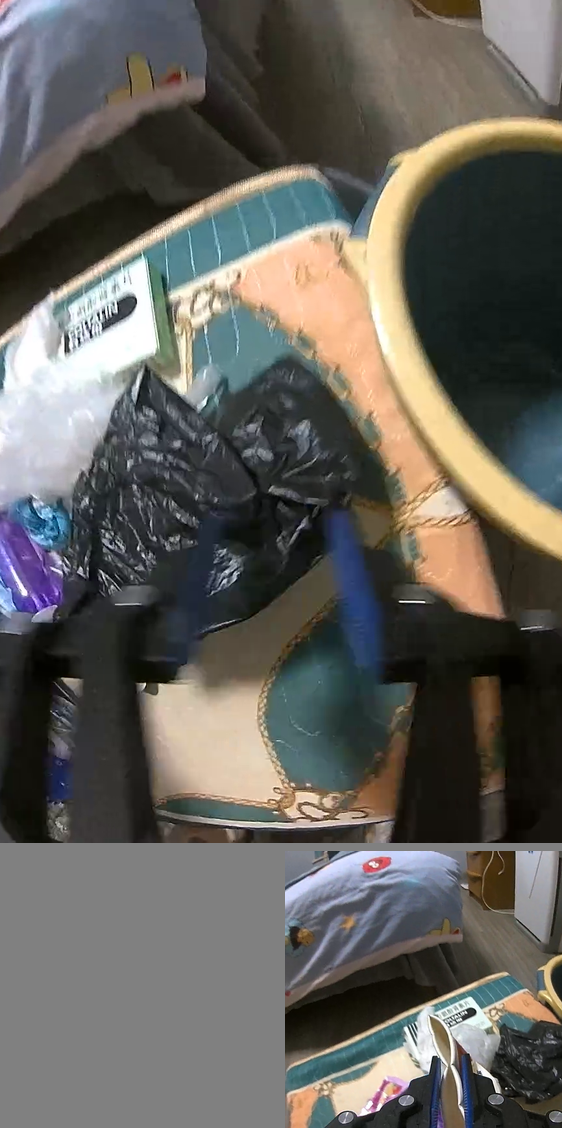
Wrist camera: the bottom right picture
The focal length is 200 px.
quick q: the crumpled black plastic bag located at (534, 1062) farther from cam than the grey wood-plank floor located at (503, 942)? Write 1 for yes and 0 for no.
0
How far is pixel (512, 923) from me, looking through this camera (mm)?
Estimated at 1126 millimeters.
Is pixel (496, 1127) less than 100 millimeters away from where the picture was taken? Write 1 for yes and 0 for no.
1
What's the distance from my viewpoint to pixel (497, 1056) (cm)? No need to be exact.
About 23 centimeters from the camera.
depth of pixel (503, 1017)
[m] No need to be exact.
Approximately 0.32 meters.
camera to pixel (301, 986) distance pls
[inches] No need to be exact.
21 inches, roughly.
